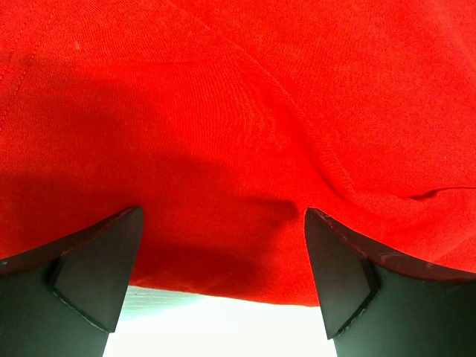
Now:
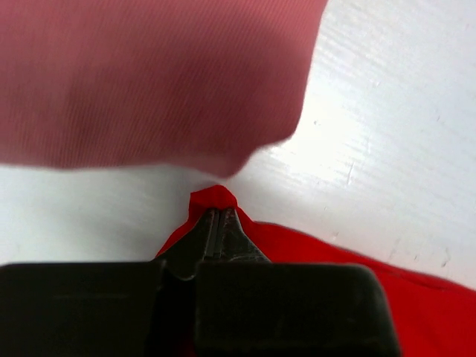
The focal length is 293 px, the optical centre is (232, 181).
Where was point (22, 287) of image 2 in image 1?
on the gripper
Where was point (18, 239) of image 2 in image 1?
out of view
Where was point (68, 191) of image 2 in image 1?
out of view
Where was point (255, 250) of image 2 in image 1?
on the gripper
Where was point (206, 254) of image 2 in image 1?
on the gripper
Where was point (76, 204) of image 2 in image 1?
out of view
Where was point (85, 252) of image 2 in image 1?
out of view
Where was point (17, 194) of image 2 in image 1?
out of view
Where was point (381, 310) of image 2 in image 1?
on the gripper
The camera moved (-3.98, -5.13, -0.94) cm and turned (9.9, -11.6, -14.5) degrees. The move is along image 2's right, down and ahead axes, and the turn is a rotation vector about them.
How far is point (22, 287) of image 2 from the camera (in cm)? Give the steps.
In image 1: it moves with the camera, so can't triangulate
Depth by eye ≈ 3.3 cm
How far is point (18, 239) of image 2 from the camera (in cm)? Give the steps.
In image 1: out of view, so can't triangulate
Depth by eye ≈ 15.0 cm
